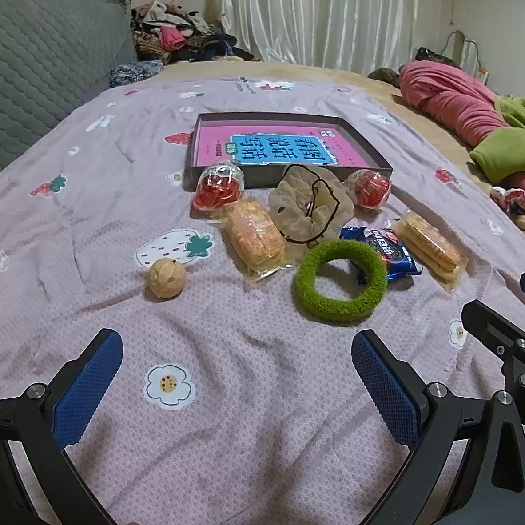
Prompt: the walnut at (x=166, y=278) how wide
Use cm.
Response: 3.4 cm

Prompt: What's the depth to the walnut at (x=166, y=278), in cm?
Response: 22.4 cm

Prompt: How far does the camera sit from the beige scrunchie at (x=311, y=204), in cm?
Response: 28.1 cm

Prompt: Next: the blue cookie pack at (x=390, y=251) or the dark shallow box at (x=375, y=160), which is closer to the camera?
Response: The blue cookie pack

